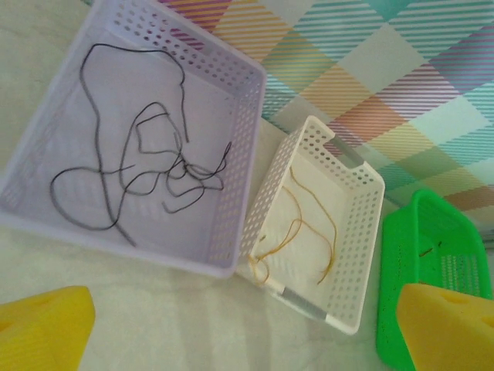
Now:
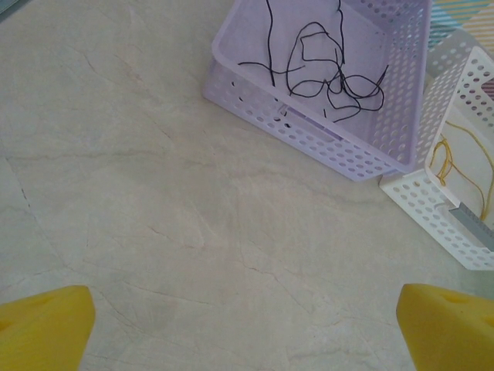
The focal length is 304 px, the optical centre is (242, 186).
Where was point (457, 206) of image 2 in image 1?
[281, 292]
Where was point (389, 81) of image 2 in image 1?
[232, 156]
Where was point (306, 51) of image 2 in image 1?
[144, 139]
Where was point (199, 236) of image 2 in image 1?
out of view
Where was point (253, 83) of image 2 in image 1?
[46, 233]
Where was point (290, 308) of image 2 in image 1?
out of view
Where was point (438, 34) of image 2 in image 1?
[282, 99]
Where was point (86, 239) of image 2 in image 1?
out of view
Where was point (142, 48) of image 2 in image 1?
out of view
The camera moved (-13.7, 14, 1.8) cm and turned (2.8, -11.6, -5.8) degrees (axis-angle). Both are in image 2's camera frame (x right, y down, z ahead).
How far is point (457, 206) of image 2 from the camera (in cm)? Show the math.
In image 1: (281, 292)
Lens distortion: small
With the camera's turn undone = (281, 292) rotated by (-2.8, 11.6, 5.8) degrees = (335, 321)
Disparity in x = 335 − 457 = -122 px
Pixels from centre = 335 − 242 = 93 px
Depth = (focal length × move right − pixels from centre × move ahead) ÷ disparity = (304 × (-13.7) − 93 × 1.8) ÷ (-122) = (-4164.8 − 167.4) ÷ (-122) = -4332.2 ÷ (-122) = 35.5 cm
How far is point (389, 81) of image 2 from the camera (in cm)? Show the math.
In image 1: (232, 156)
Lens distortion: small
With the camera's turn undone = (232, 156) rotated by (-2.8, 11.6, 5.8) degrees = (296, 173)
Disparity in x = 296 − 389 = -93 px
Pixels from centre = 296 − 242 = 54 px
Depth = (focal length × move right − pixels from centre × move ahead) ÷ disparity = (304 × (-13.7) − 54 × 1.8) ÷ (-93) = (-4164.8 − 97.2) ÷ (-93) = -4262 ÷ (-93) = 45.8 cm
